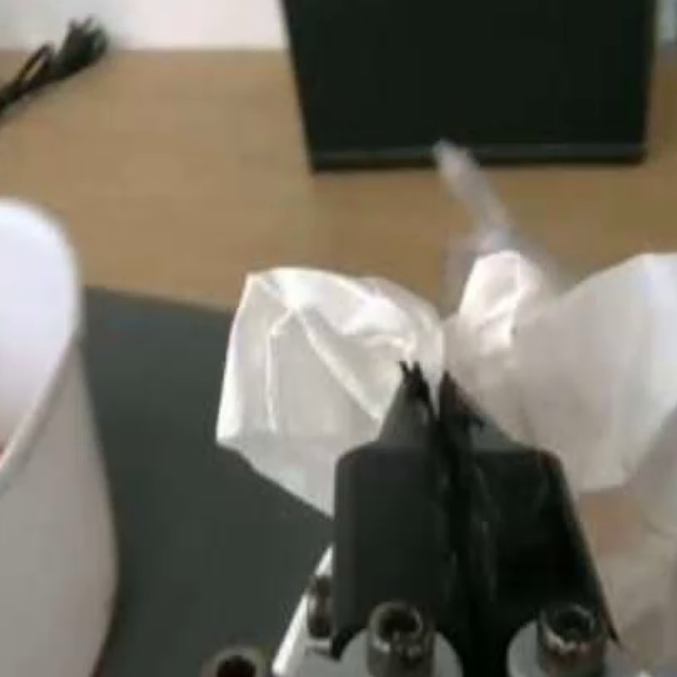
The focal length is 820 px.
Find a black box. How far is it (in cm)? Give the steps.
Location: (473, 7)
Edge pixels: (283, 13), (654, 4)
Apparent size = sqrt((654 - 283)**2 + (13 - 4)**2) = 371 px
Actual size ~ 19.8 cm
Distance = focal length * actual size / apparent size = 820 * 19.8 / 371 = 43.8 cm
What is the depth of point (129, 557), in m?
0.328
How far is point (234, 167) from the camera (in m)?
0.538
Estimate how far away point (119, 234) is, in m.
0.511
